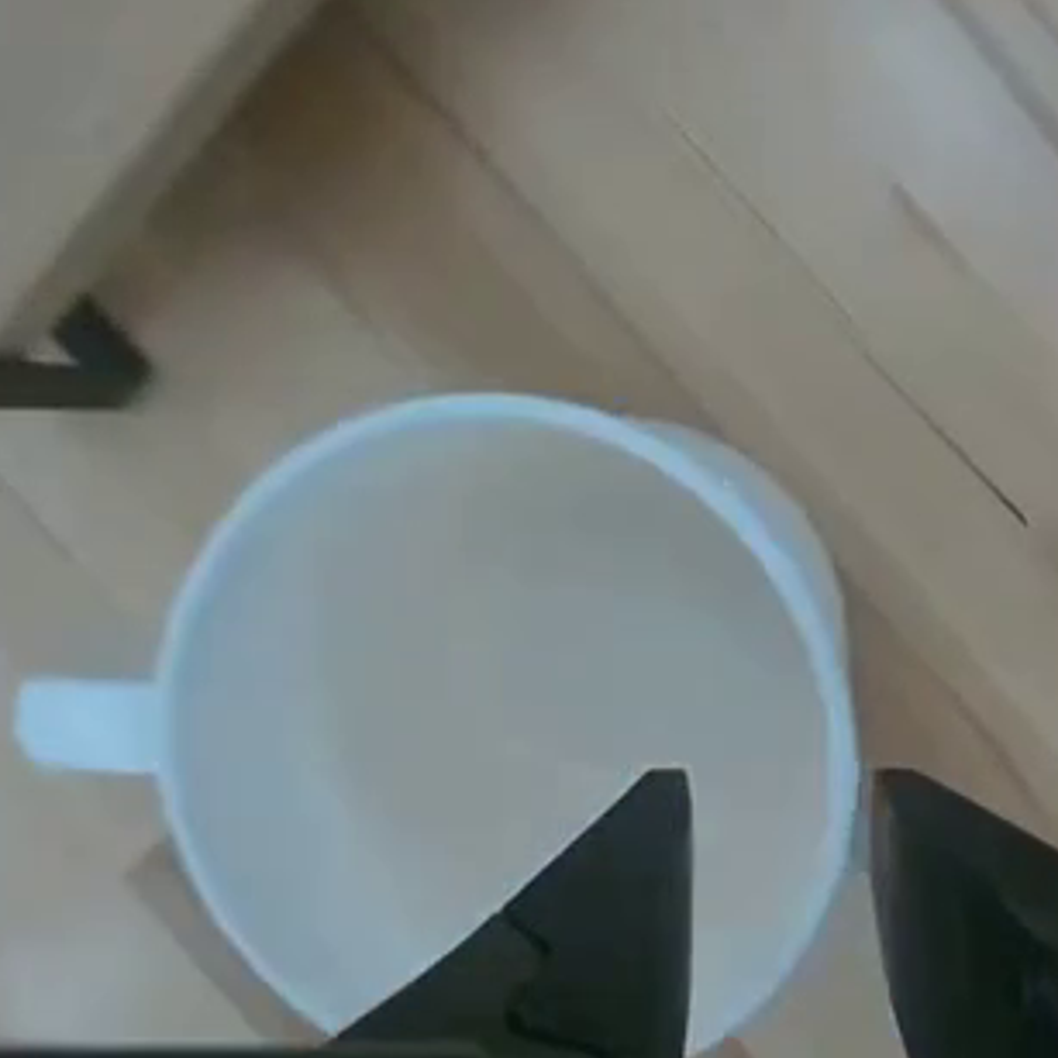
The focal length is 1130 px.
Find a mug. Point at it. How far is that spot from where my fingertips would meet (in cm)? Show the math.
Where the fingertips would meet: pixel (781, 807), depth ≈ 10.9 cm
Mug: pixel (618, 659), depth ≈ 20.2 cm
Ahead = object depth - fingertip depth = 20.2 - 10.9 = 9.3 cm
Right of the fingertips ≈ -2.0 cm
Down from the fingertips ≈ -1.1 cm
Straight-line distance = √(ahead² + right² + down²) = √(9.3² + (-2.0)² + (-1.1)²) = 9.6 cm
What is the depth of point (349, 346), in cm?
22.3
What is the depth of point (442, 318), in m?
0.220
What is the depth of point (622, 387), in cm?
21.6
